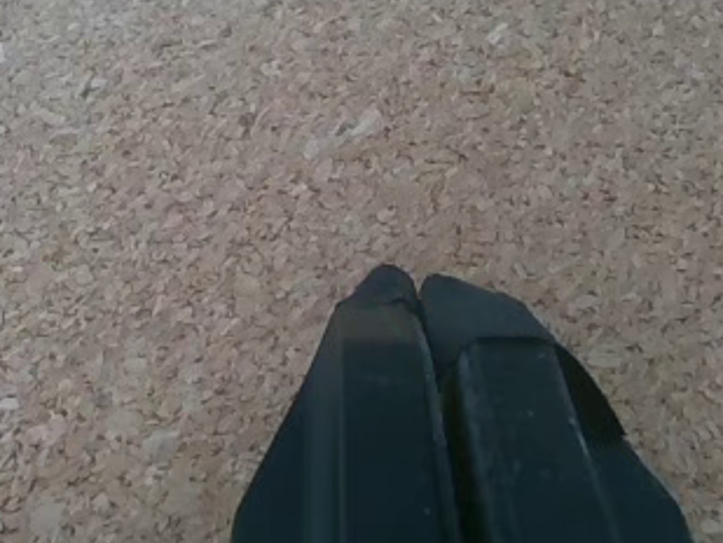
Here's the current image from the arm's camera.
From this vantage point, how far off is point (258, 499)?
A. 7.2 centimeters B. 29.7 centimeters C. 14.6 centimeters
A. 7.2 centimeters
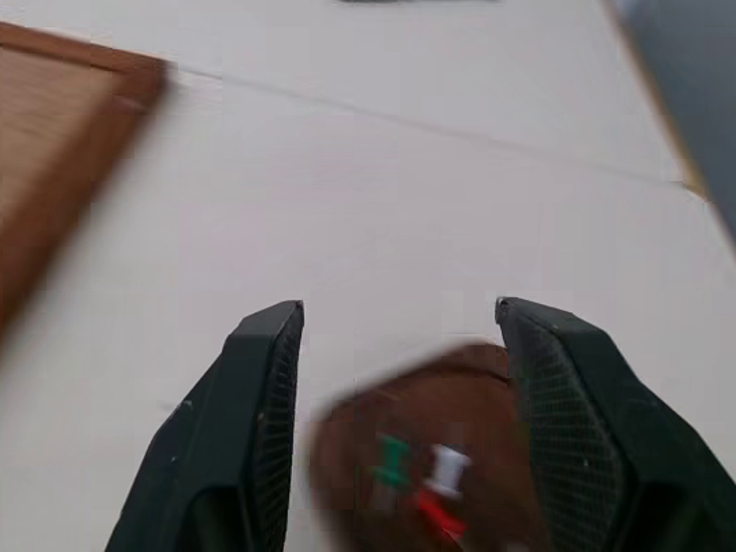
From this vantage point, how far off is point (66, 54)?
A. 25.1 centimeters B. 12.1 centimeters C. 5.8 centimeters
A. 25.1 centimeters
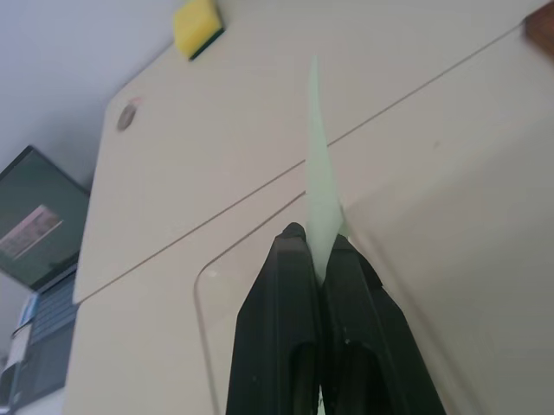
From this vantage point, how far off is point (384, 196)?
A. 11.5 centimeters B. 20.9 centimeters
B. 20.9 centimeters
